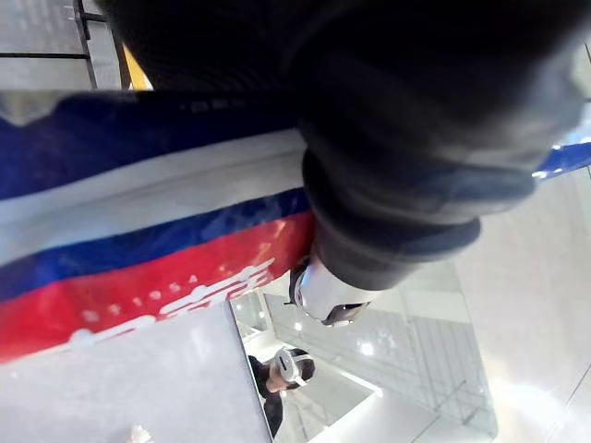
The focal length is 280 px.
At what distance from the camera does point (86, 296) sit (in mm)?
63

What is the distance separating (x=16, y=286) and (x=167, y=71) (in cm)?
6.6

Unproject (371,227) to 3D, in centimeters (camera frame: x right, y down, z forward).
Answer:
(1.6, -0.1, 6.5)

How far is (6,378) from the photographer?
280mm

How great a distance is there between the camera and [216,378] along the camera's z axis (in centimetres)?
39.0

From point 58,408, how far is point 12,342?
0.347 meters

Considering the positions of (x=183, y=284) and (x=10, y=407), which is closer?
(x=183, y=284)

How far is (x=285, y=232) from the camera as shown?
8.9 centimetres

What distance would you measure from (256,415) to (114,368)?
0.674 feet

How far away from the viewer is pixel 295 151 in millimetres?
80

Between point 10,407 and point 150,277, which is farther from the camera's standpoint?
point 10,407

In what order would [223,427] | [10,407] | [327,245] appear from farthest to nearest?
[223,427] → [10,407] → [327,245]

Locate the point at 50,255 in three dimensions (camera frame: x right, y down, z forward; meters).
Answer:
(-0.057, 0.005, 0.062)

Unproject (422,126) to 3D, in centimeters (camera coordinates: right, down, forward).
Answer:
(1.9, -1.7, 4.5)

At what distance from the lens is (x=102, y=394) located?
12.67 inches

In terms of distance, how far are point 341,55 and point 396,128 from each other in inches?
0.58

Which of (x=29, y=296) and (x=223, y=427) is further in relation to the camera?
(x=223, y=427)

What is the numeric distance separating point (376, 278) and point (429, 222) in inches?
1.15

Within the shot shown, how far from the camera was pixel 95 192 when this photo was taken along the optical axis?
2.51 inches

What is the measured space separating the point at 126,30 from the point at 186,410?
422mm

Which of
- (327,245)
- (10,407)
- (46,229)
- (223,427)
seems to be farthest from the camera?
(223,427)

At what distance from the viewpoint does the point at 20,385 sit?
0.286 metres

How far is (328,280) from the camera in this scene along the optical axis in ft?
0.320
